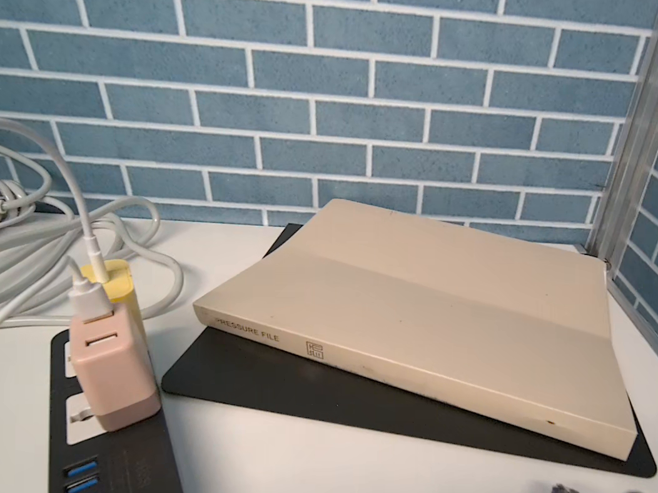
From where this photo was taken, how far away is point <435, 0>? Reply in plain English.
Its depth is about 41.8 cm.

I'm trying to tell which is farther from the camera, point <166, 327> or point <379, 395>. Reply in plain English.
It's point <166, 327>.

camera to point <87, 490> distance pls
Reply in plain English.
Looks like 20.3 cm.

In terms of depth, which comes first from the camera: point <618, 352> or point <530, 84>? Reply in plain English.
The nearer one is point <618, 352>.

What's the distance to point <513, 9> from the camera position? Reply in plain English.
Close to 41.0 cm.

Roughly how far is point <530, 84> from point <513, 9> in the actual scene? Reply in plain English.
7.2 cm or so.

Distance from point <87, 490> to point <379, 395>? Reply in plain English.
My estimate is 15.9 cm.

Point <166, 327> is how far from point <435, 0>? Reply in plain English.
About 37.4 cm apart.

